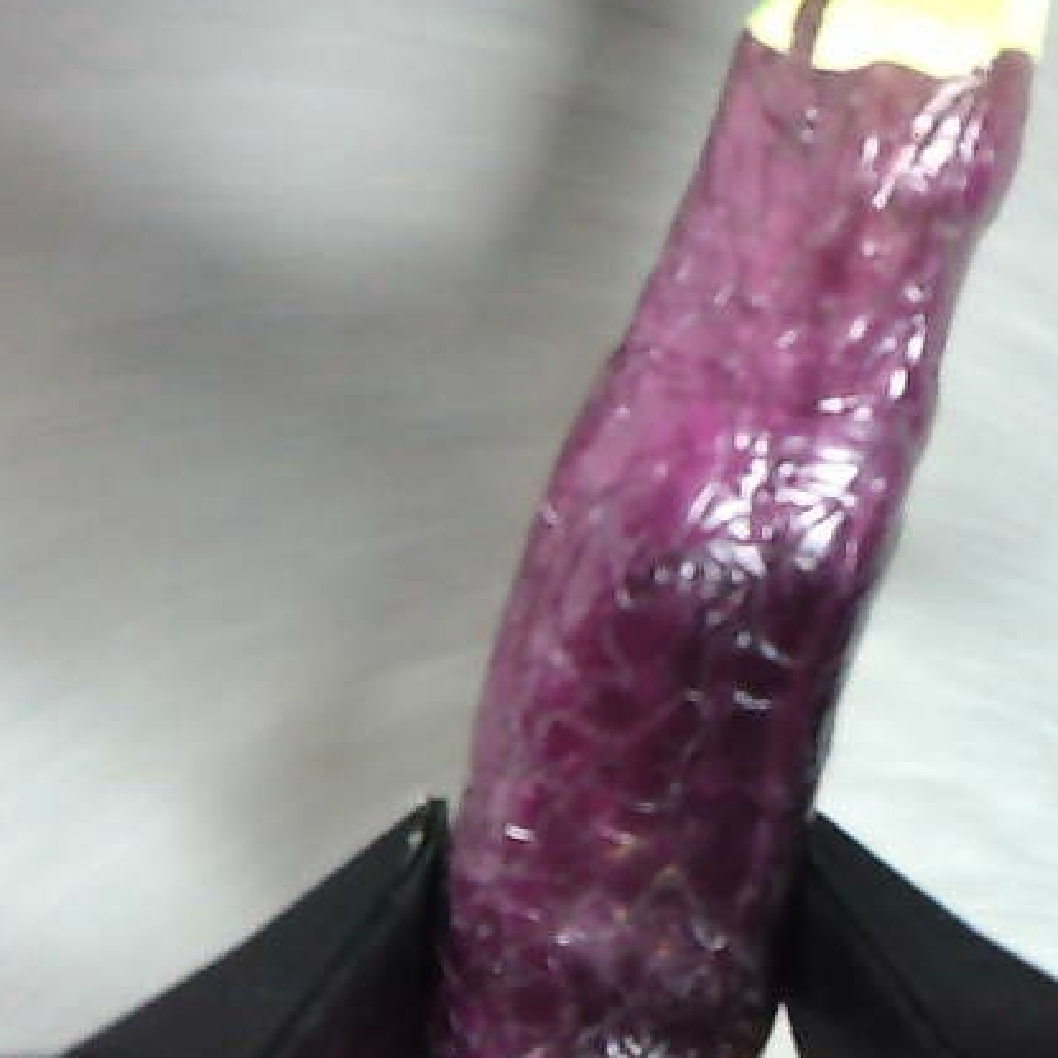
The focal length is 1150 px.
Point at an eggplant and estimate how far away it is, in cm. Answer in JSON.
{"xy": [717, 523], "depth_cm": 9.3}
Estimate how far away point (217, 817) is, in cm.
18.6
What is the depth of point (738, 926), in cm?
10.0
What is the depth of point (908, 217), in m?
0.091
